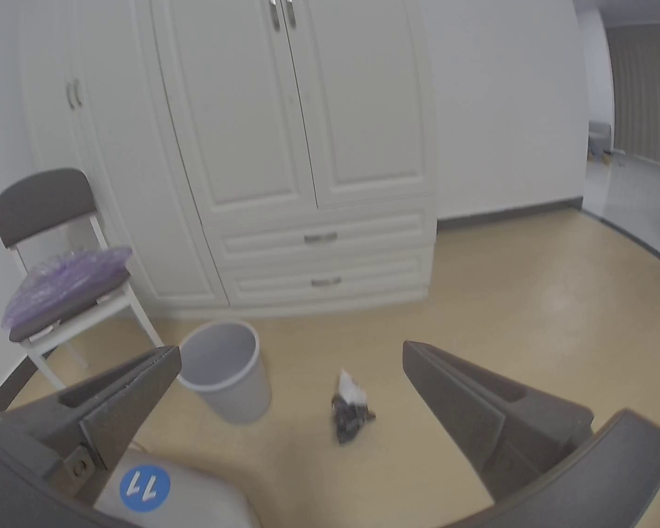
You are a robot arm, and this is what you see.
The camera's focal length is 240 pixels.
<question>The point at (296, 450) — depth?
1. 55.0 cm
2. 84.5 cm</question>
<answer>1</answer>
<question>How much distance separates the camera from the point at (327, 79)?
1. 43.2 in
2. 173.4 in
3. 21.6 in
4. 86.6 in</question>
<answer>3</answer>
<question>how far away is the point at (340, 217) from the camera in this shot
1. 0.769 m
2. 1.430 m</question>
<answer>1</answer>
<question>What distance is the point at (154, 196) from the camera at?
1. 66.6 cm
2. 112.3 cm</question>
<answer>1</answer>
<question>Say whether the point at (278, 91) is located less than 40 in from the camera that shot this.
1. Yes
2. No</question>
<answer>1</answer>
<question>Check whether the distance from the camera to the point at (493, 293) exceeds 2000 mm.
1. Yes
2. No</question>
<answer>2</answer>
